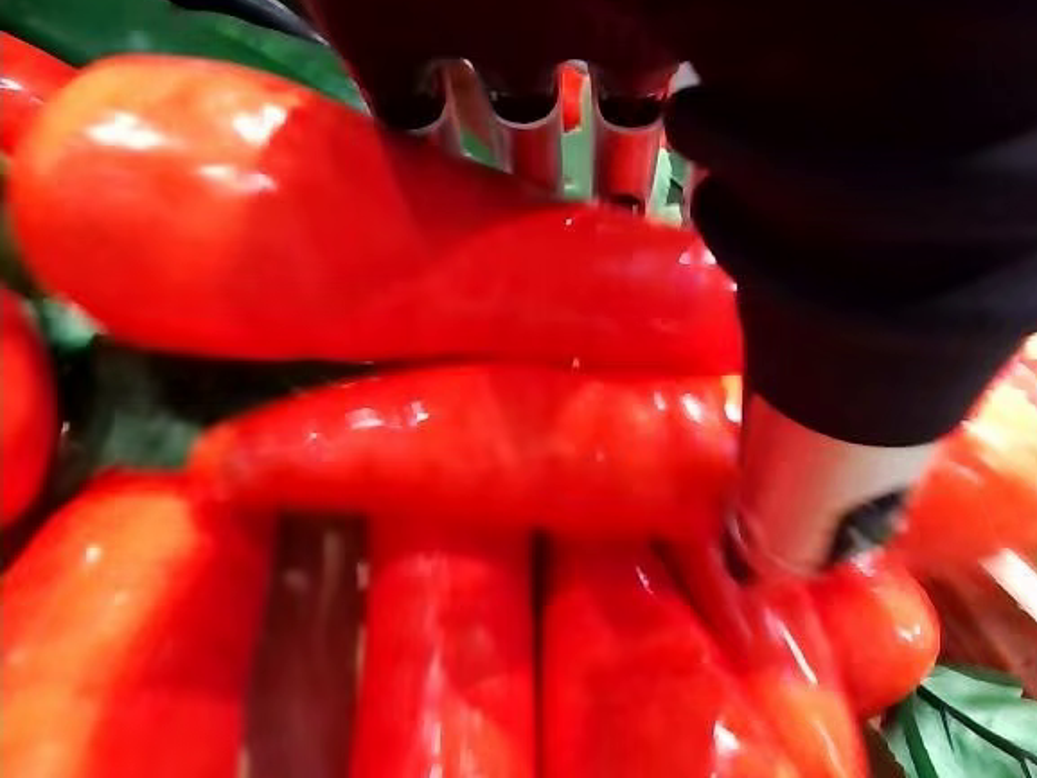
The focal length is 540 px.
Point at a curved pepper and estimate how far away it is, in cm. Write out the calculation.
Position in the image: (577, 453)
Opposite edges: (459, 519), (468, 367)
Size in pixels = √((468 - 459)² + (519 - 367)²) = 152 px
True size ≈ 2.9 cm
Depth = focal length × true size / size in pixels = 540 × 2.9 / 152 = 10.3 cm
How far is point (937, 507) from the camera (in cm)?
10.8
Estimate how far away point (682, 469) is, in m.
0.097
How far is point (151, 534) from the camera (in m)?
0.095
